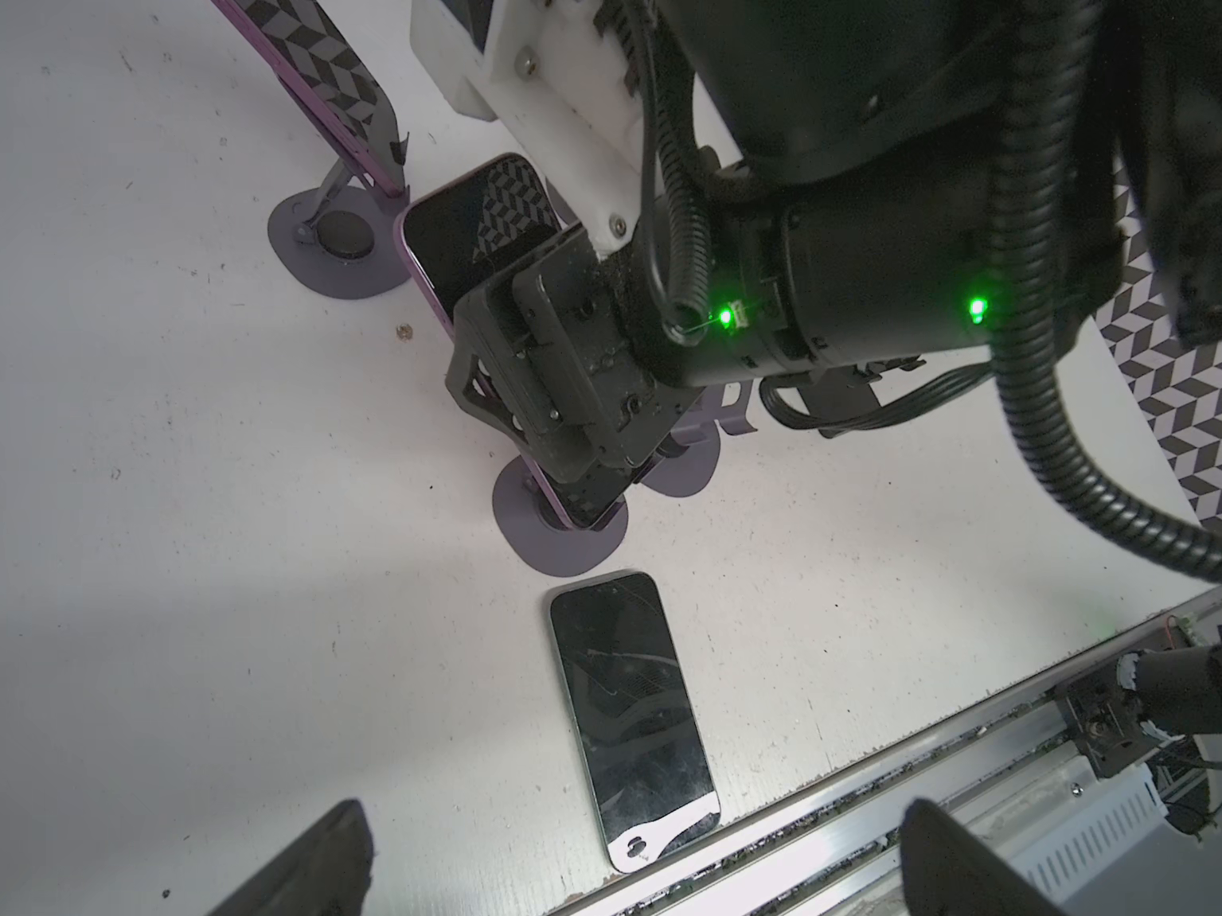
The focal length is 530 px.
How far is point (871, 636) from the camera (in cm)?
39.0
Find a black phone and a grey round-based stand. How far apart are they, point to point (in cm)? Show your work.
Black phone: at (638, 734), depth ≈ 31.0 cm
Grey round-based stand: at (564, 551), depth ≈ 33.4 cm
Offset across the image ≈ 10.6 cm
Depth offset = 33.4 - 31.0 = 2.4 cm
Distance = √(offset across the image² + depth offset²) = √(10.6² + 2.4²) = 10.9 cm
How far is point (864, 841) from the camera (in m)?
0.337
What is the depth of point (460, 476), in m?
0.329
